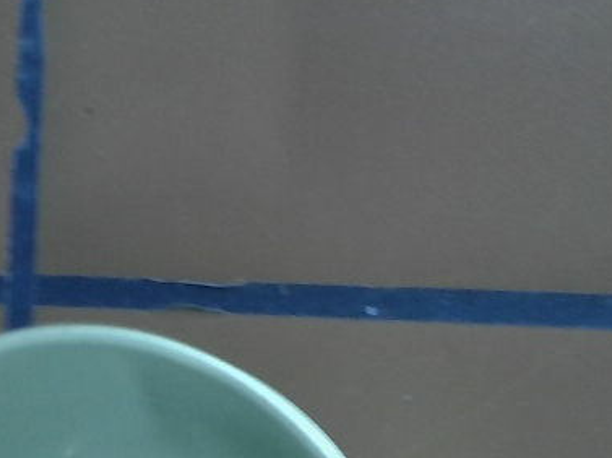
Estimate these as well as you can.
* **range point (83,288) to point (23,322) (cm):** 2.3
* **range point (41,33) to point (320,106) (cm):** 9.7
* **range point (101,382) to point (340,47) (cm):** 11.9
